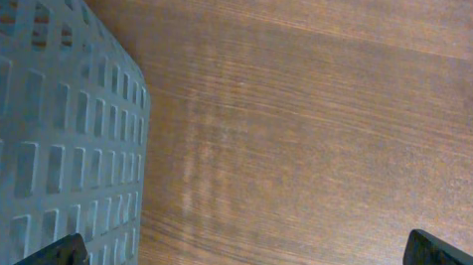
Robot, how far are your fingertips from the grey perforated bin near x=39, y=156?
Answer:
131 millimetres
